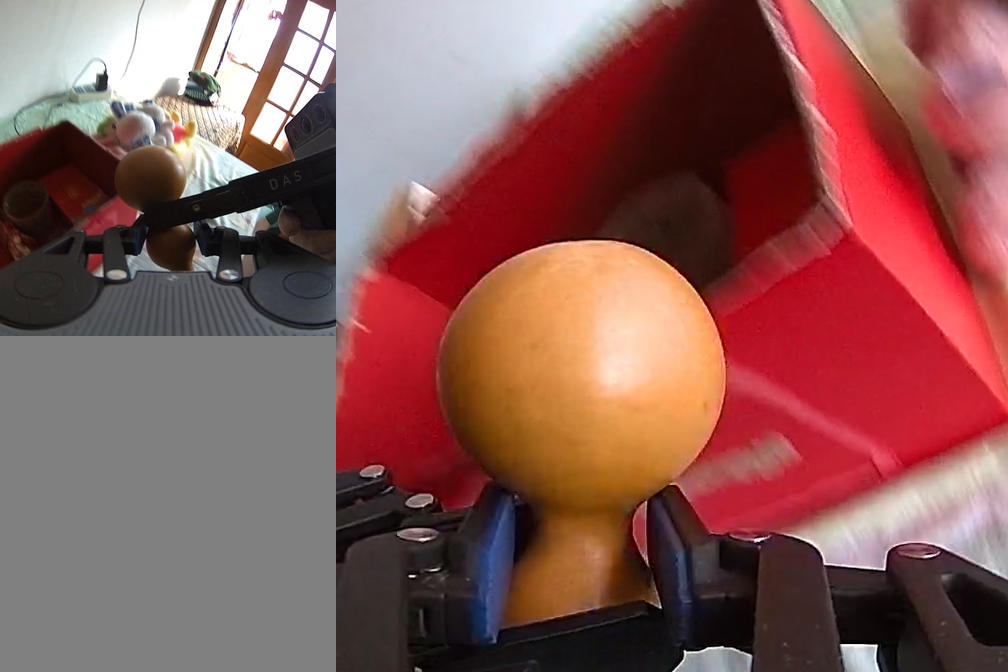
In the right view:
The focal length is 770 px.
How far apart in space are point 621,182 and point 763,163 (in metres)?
0.086

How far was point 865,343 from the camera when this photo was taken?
8.78 inches

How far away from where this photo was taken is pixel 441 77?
2.630 ft

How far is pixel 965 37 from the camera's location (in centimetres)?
24.3

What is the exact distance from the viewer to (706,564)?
10.3 centimetres

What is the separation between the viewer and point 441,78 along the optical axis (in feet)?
2.630

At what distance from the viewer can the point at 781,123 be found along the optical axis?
1.256 feet

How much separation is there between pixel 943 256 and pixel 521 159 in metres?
0.225

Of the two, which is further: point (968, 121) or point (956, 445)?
point (956, 445)

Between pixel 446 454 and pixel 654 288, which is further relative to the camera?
pixel 446 454

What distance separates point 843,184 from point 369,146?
2.623ft

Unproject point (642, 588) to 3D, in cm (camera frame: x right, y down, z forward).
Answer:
(-0.4, 4.4, 12.9)

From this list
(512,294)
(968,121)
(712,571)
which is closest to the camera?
(712,571)

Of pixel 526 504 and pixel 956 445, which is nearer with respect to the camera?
pixel 526 504

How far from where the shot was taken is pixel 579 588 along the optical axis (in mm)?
124

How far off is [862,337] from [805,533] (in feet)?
0.378

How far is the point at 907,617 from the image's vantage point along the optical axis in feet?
0.268

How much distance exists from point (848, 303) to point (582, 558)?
114 mm

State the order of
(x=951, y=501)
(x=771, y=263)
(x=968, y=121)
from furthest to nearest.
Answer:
1. (x=951, y=501)
2. (x=968, y=121)
3. (x=771, y=263)

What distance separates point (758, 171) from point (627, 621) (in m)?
0.287

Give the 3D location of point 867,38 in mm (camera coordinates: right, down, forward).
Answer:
(121, -177, 432)

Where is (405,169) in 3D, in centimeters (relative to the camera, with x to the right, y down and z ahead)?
(-32.5, -20.4, 89.5)

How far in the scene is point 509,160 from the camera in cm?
39.7
